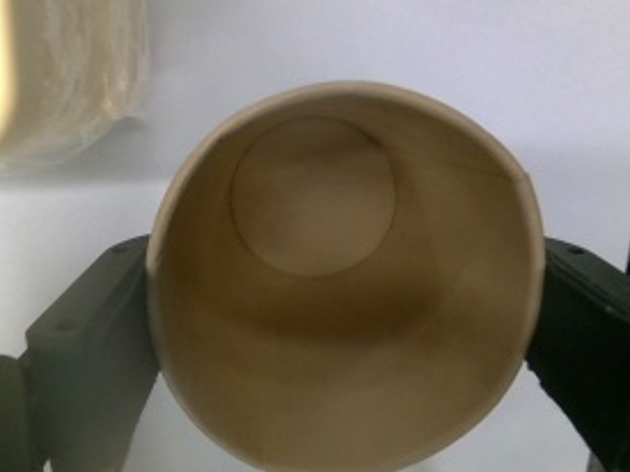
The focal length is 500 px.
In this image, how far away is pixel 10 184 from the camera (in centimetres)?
28.4

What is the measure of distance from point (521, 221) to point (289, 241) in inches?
3.53

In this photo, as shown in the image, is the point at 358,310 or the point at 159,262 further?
the point at 358,310

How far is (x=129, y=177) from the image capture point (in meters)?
0.288

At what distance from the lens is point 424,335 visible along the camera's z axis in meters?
0.103

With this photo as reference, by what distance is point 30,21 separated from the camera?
140mm

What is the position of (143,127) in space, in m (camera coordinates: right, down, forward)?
(-0.098, -0.062, 0.280)

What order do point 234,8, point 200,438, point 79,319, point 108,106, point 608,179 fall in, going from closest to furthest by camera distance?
point 79,319
point 108,106
point 234,8
point 608,179
point 200,438

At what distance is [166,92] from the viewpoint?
0.903 ft

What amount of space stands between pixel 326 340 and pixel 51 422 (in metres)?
0.068

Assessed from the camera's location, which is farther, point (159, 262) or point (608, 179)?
point (608, 179)

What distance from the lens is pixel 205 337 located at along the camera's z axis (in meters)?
0.093

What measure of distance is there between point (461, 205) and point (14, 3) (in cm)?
12.9

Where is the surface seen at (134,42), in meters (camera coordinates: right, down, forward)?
(-0.077, -0.082, 0.208)

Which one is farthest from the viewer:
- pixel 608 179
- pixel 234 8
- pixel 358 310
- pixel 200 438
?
pixel 200 438

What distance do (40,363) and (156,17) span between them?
9.77 inches

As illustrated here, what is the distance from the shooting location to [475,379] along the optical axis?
0.085 metres

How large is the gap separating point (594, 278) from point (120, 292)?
0.072 meters

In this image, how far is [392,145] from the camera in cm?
12.8

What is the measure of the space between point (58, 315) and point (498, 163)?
66 mm

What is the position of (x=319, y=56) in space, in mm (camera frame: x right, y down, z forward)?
(2, -99, 274)

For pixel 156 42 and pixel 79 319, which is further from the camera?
pixel 156 42

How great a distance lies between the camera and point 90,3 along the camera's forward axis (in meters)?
0.178
